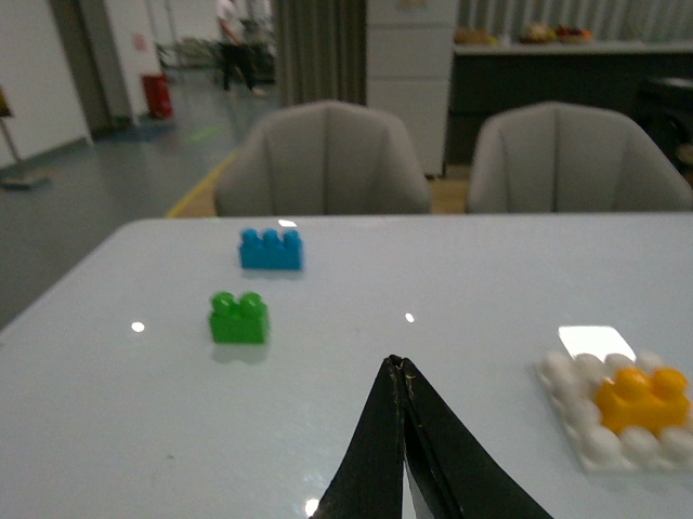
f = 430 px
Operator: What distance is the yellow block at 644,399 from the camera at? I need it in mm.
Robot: approx. 358 mm
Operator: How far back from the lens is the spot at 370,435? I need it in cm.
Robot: approx. 7.4 cm
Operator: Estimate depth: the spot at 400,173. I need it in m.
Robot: approx. 0.930 m
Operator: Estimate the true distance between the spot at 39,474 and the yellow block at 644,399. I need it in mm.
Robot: approx. 516 mm
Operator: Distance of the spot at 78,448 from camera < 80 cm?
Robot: yes
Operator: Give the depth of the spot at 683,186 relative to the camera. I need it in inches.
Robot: approx. 34.7 in
